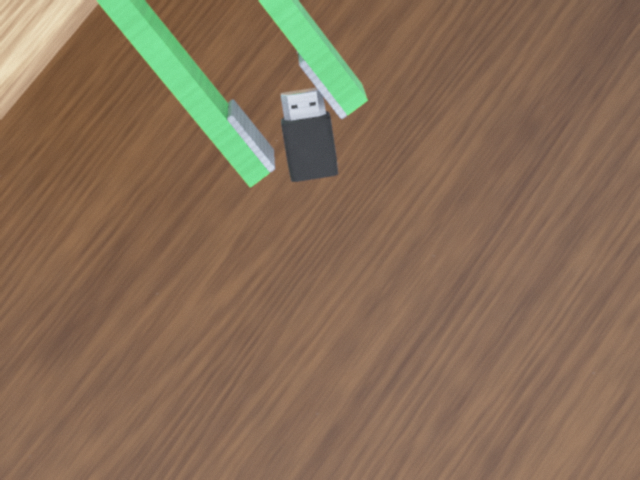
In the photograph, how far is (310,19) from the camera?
424 millimetres

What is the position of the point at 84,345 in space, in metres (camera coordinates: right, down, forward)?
(-0.251, 0.113, 1.370)

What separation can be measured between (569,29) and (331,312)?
431mm

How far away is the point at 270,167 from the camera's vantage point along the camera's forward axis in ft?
1.40

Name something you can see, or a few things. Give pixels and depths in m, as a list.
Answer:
- plug (308, 136): 0.429 m

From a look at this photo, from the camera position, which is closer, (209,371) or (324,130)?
(324,130)

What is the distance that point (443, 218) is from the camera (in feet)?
4.67

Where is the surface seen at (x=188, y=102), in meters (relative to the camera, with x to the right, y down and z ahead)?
(-0.043, -0.045, 0.417)

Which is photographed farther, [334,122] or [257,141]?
[334,122]

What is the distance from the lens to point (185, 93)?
1.365ft

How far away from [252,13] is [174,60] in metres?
1.06

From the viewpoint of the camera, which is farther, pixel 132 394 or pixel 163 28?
pixel 132 394

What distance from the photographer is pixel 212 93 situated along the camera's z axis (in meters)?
0.43

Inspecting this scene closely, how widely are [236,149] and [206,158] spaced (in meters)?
1.00

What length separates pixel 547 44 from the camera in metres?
1.47

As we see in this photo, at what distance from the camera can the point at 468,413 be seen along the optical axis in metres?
1.38

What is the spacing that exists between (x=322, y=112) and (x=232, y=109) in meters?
0.03

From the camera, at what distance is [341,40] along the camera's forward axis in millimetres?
1457
